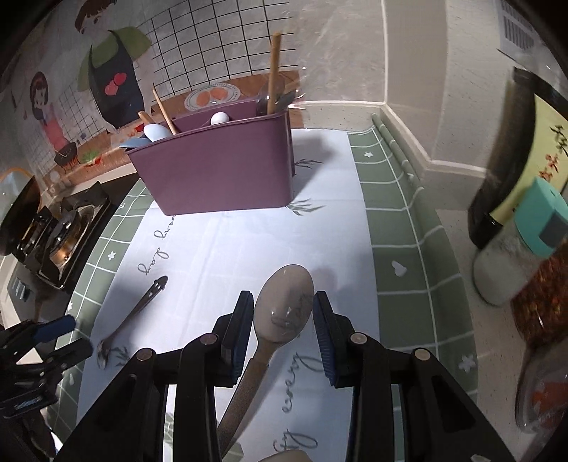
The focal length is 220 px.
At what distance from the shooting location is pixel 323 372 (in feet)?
0.436

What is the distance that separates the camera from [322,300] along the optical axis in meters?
0.105

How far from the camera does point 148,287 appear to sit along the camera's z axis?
0.200 metres

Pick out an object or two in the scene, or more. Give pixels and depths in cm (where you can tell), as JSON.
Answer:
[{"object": "gas burner", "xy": [60, 231]}, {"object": "pale translucent spoon", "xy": [284, 305], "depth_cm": 11.9}, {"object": "metal spoon", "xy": [135, 312], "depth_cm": 18.1}, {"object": "purple utensil caddy", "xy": [220, 174], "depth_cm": 20.8}]

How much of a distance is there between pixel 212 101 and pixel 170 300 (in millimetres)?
353

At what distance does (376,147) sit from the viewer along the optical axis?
29.2cm

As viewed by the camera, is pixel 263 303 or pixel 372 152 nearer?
pixel 263 303

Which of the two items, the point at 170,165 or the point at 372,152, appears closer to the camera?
the point at 170,165

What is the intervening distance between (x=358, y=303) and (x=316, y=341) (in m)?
0.045

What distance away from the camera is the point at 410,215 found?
0.663ft

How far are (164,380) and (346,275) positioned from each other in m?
0.156

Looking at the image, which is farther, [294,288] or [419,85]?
[419,85]

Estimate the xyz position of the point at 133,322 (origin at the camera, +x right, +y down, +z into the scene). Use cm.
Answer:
(-15.3, 8.2, 17.4)

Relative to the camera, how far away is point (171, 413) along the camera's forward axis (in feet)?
0.388

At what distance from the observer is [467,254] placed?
0.168 m

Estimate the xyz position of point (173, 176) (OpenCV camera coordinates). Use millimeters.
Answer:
(-121, -71, 212)

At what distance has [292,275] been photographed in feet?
0.437

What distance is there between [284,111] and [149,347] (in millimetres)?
244
